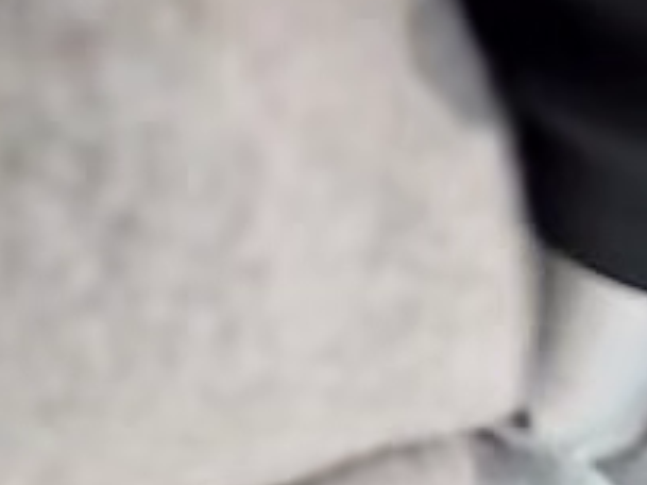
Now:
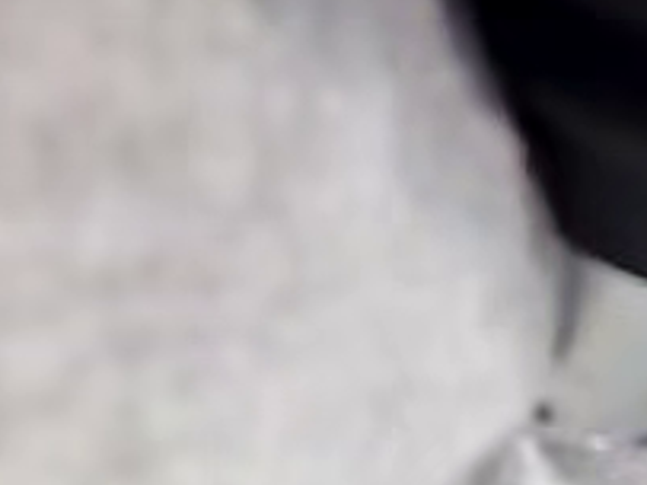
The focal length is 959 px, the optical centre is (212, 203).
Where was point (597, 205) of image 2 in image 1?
on the gripper
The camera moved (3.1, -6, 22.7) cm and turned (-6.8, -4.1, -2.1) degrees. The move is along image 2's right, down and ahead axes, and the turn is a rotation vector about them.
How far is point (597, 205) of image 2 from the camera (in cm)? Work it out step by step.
In image 1: it moves with the camera, so can't triangulate
Estimated depth ≈ 7.5 cm
